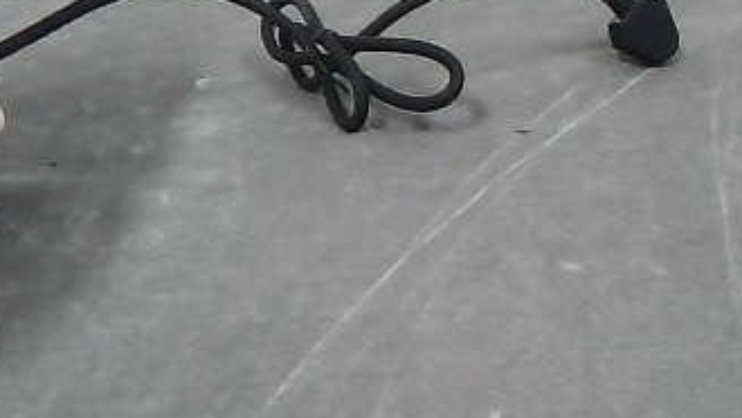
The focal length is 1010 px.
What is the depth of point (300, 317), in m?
0.362
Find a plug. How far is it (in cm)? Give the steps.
Pixel: (641, 37)
Endpoints: (627, 11), (675, 56)
Size in pixels = sqrt((675 - 627)^2 + (56 - 11)^2) = 66 px
Real size ≈ 3.5 cm
Depth = focal length * real size / size in pixels = 1010 * 3.5 / 66 = 53.6 cm
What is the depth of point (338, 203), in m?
0.434
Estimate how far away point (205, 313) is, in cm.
36.8
